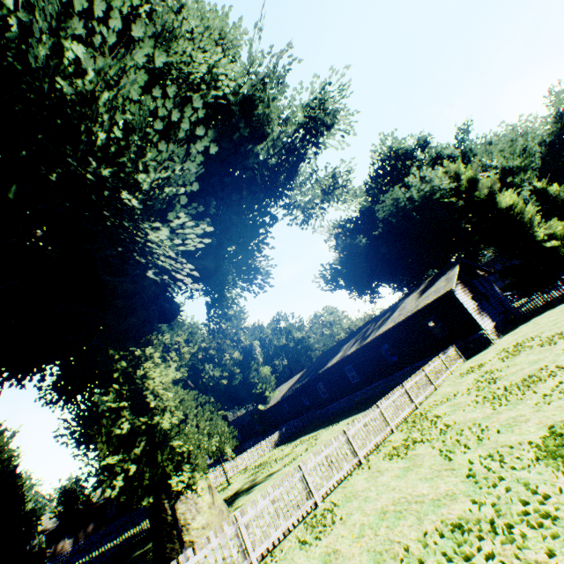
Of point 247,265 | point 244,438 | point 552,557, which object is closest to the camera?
point 552,557

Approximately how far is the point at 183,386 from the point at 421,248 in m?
42.5

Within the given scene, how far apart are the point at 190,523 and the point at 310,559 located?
7.00 meters

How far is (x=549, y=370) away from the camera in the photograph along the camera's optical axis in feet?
29.7

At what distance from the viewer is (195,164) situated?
10688mm

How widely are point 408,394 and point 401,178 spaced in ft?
119

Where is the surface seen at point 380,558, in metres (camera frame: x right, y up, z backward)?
(1.78, -5.01, -5.11)

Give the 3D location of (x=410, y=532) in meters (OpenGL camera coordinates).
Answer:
(2.43, -4.74, -5.34)

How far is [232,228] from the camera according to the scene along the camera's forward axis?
20.0m

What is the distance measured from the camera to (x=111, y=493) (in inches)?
332

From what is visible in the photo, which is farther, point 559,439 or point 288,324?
point 288,324

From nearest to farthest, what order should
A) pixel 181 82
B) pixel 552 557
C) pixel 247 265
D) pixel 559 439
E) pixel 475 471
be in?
pixel 552 557 → pixel 559 439 → pixel 475 471 → pixel 181 82 → pixel 247 265

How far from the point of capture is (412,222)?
34.8 metres

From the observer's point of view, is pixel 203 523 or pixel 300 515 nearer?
pixel 300 515

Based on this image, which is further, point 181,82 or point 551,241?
point 551,241

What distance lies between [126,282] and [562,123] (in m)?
95.2

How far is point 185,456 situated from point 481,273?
29326mm

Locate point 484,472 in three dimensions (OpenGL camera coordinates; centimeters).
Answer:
(421, -397, -588)

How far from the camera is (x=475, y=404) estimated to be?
999cm

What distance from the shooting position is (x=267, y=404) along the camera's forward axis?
1820 inches

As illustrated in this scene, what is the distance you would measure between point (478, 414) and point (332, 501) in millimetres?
5257

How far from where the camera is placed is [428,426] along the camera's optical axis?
34.5 feet

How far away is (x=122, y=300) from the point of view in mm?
16188
